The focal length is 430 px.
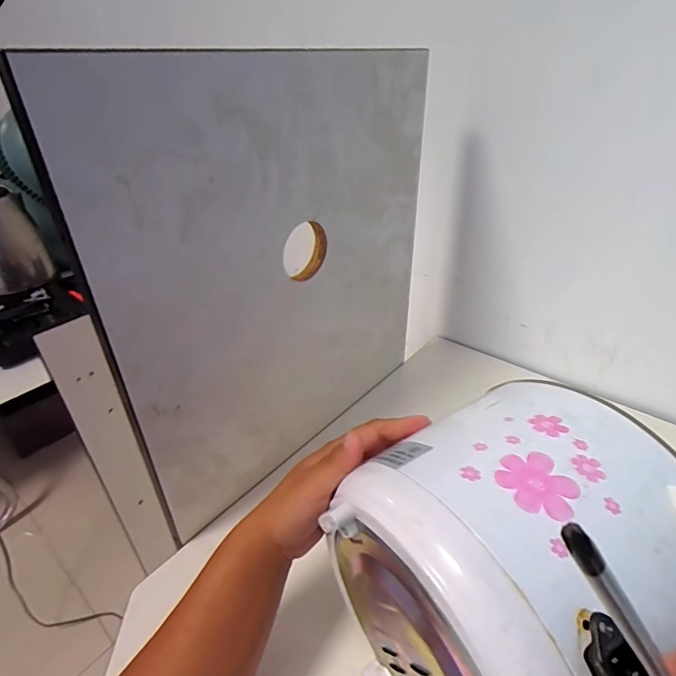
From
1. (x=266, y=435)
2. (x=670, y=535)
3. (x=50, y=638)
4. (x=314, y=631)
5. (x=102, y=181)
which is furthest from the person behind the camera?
(x=50, y=638)

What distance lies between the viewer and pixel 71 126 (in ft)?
0.782

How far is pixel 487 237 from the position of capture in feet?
2.043

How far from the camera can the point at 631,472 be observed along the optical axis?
0.807 feet

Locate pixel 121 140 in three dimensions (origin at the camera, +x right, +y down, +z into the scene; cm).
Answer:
(-13.6, -12.4, 27.0)

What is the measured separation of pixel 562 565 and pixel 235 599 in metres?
0.213

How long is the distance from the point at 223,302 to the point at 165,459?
0.154 meters

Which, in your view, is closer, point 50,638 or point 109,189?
point 109,189

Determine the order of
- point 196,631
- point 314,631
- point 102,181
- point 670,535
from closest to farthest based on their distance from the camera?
point 670,535 < point 102,181 < point 196,631 < point 314,631

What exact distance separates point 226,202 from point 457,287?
0.440 m

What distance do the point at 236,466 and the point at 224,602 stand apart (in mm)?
178

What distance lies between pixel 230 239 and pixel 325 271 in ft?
0.439

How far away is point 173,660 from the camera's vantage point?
0.288 metres

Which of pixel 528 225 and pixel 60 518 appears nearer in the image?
pixel 528 225

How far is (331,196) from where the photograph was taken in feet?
1.395

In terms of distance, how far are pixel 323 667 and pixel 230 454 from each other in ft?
0.662

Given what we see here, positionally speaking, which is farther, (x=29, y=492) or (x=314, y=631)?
(x=29, y=492)

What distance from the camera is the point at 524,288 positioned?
2.047 ft

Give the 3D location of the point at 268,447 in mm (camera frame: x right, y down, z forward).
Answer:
(-79, 124, 497)

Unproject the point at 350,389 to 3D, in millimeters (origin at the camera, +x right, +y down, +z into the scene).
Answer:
(17, 68, 581)

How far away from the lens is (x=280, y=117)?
1.140 feet

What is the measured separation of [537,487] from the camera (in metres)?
0.233

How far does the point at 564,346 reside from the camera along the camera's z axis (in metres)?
0.616
